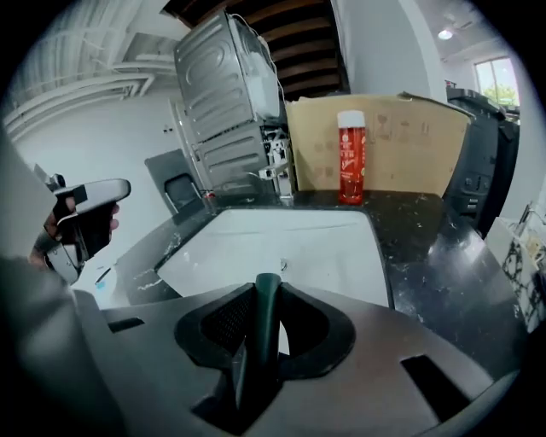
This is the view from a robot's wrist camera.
please estimate depth for the spot at <268, 123>
Answer in mm. Reply in plain English.
Roughly 597mm.

closer to camera: the spot at <156, 187> or the spot at <337, 136>? Reply in plain English.
The spot at <337, 136>.

Is the distance from the camera to the spot at <271, 173> smaller than the distance from the camera to the spot at <320, 236>?
no

